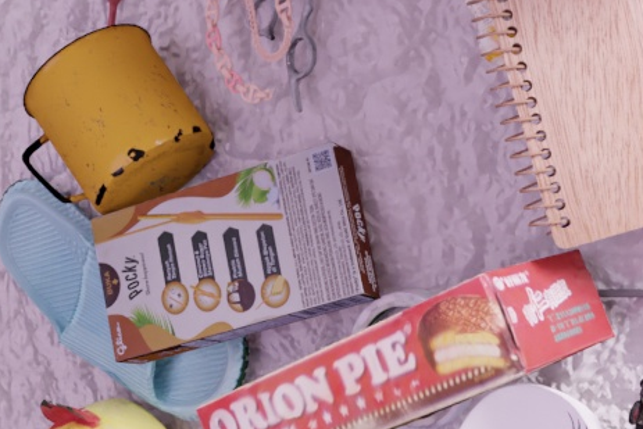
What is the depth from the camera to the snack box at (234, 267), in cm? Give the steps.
Edge pixels: (100, 286), (365, 216)
Actual size parallel to the image plane ≈ 18.3 cm
Size in the image = √((365 - 100)² + (286 - 216)²) = 274 px
Focal length ≈ 1270 px
Depth = focal length · actual size / size in the image = 1270 · 18.3 / 274 = 84.8 cm
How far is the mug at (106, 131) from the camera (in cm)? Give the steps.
Edge pixels: (67, 44), (166, 194)
Actual size parallel to the image plane ≈ 12.4 cm
Size in the image = √((166 - 67)² + (194 - 44)²) = 180 px
Depth = focal length · actual size / size in the image = 1270 · 12.4 / 180 = 87.5 cm
